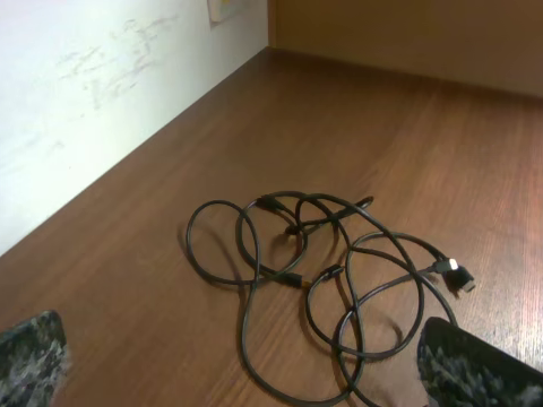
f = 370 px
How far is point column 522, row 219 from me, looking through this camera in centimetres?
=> 55.0
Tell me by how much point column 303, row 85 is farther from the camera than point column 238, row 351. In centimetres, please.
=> 43.0
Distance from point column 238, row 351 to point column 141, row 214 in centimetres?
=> 27.4
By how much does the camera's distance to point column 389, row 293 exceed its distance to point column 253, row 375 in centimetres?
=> 7.2
